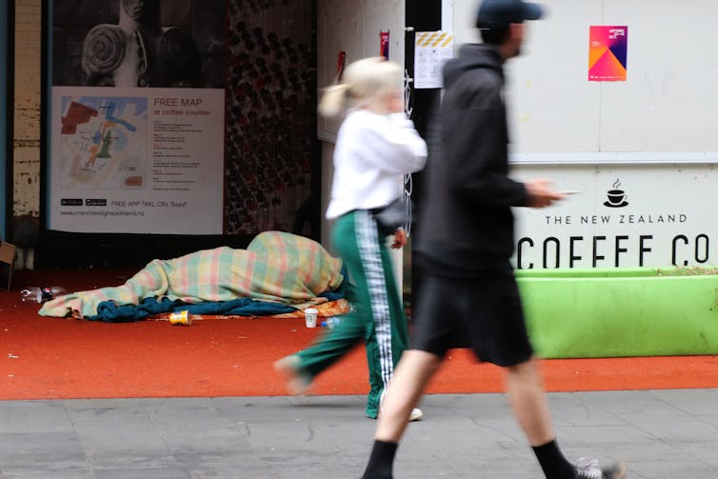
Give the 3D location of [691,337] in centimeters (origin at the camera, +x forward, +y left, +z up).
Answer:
(1355, -211, -62)

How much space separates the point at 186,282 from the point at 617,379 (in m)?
5.00

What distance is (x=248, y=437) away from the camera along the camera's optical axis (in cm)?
983

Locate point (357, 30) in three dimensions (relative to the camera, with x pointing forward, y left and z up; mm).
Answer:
(16505, 11, 1611)

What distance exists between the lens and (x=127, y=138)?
19.6 meters

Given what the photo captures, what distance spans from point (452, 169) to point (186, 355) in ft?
21.5

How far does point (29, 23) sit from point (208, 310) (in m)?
4.42

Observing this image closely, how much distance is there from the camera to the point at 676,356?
1356cm

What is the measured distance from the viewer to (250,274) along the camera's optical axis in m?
16.4

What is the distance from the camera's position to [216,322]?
15.6 metres

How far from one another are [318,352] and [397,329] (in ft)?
1.36

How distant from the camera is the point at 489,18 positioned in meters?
7.43

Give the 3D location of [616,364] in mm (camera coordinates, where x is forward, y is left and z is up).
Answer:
(13186, -1590, -770)

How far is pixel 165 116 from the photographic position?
19.7m

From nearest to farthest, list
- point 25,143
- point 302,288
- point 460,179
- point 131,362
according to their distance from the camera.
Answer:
point 460,179 → point 131,362 → point 302,288 → point 25,143

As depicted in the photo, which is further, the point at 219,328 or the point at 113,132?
the point at 113,132

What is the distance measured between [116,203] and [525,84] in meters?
6.40

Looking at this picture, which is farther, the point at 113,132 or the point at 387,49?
the point at 113,132

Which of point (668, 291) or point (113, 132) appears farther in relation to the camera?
point (113, 132)

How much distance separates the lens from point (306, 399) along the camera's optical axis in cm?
1125

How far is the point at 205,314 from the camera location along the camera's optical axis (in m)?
15.9

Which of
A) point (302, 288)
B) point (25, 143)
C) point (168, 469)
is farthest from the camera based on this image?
point (25, 143)

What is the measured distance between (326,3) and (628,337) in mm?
6229
